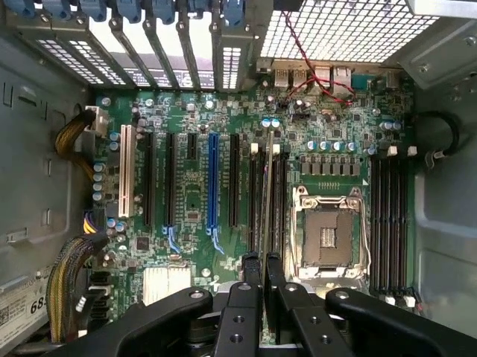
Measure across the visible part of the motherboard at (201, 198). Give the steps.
Real size: about 28.6 cm
Edge pixels: (93, 206), (382, 187)
Size in pixels = sqrt((382 - 93)^2 + (206 - 187)^2) = 290 px
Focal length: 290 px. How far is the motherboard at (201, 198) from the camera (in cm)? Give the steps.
Distance = focal length * real size / size in pixels = 290 * 28.6 / 290 = 28.6 cm
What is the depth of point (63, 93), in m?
0.24
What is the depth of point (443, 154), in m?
0.26
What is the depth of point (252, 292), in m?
0.11
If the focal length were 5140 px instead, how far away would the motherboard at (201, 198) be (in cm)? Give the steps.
Distance = focal length * real size / size in pixels = 5140 * 28.6 / 290 = 506.9 cm
